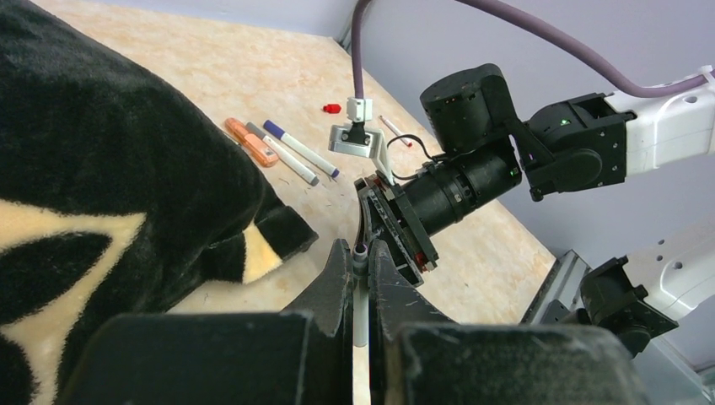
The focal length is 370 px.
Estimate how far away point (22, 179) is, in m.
0.124
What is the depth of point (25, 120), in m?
0.132
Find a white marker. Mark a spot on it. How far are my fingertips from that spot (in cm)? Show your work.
Where the fingertips would meet: pixel (363, 250), depth: about 14.9 cm
White marker: pixel (291, 162), depth: about 47.3 cm
Ahead = object depth - fingertip depth = 47.3 - 14.9 = 32.4 cm
Right of the fingertips: about -9.4 cm
Down from the fingertips: about -7.1 cm
Distance = sqrt(ahead^2 + right^2 + down^2) = sqrt(32.4^2 + (-9.4)^2 + (-7.1)^2) = 34.5 cm
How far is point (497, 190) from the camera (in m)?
0.325
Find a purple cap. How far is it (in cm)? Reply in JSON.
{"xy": [269, 126], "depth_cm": 50.4}
